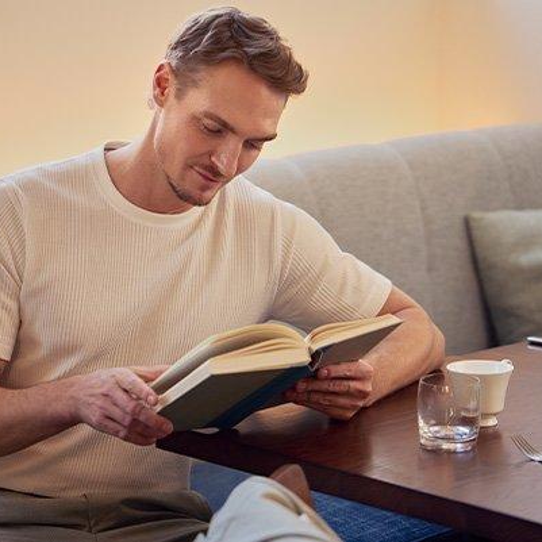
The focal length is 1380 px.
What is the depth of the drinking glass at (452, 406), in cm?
190.8
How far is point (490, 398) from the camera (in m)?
2.020
